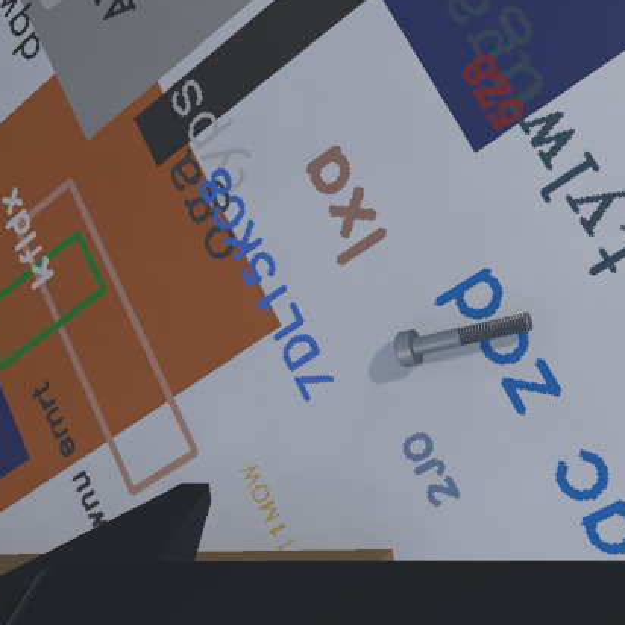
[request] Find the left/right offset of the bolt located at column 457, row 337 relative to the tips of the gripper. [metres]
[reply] I'd say 0.011 m right.
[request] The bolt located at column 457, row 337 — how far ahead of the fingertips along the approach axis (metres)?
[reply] 0.061 m along the approach axis.
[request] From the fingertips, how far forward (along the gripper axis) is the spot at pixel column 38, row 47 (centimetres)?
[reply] Around 17.2 cm to go.
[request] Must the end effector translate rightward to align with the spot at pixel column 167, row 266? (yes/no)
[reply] No
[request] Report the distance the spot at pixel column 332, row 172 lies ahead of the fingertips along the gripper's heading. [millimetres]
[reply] Close to 105 mm.
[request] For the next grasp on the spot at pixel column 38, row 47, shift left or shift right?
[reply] That's left.
